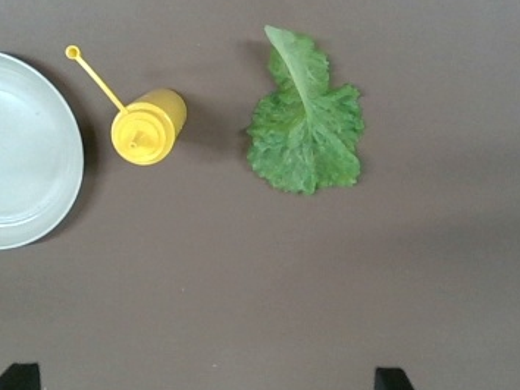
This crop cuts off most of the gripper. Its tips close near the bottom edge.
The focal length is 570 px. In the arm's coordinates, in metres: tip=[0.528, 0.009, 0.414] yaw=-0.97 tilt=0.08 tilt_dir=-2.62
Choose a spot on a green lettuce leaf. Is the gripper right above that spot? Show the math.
Green lettuce leaf: at (306, 122)
Spot straight below the gripper: (237, 151)
Error right in the image: about 0.065 m
Error up in the image: about 0.032 m
Image right, in the arm's axes = (cos(yaw), sin(yaw)) = (cos(-0.97), sin(-0.97)) = (0.565, -0.825)
Image up, in the arm's axes = (-sin(yaw), cos(yaw)) = (0.825, 0.565)
Move = error right * image right + error up * image up = 0.065 * (0.565, -0.825) + 0.032 * (0.825, 0.565) = (0.063, -0.036) m
Target = tip + move = (0.528, 0.009) + (0.063, -0.036) = (0.591, -0.027) m
Length of the move = sqrt(0.063^2 + (-0.036)^2) = 0.073 m
Lined up (within 0.02 m)? 0.073 >= 0.02, so no
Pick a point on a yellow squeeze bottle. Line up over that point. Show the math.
Yellow squeeze bottle: at (147, 128)
Spot straight below the gripper: (237, 151)
Error right in the image: about -0.062 m
Error up in the image: about 0.042 m
Image right, in the arm's axes = (cos(yaw), sin(yaw)) = (cos(-0.97), sin(-0.97)) = (0.565, -0.825)
Image up, in the arm's axes = (-sin(yaw), cos(yaw)) = (0.825, 0.565)
Move = error right * image right + error up * image up = -0.062 * (0.565, -0.825) + 0.042 * (0.825, 0.565) = (0.000, 0.075) m
Target = tip + move = (0.528, 0.009) + (0.000, 0.075) = (0.528, 0.084) m
Length of the move = sqrt(0.000^2 + 0.075^2) = 0.075 m
Lined up before the move (within 0.02 m)? 0.075 >= 0.02, so no
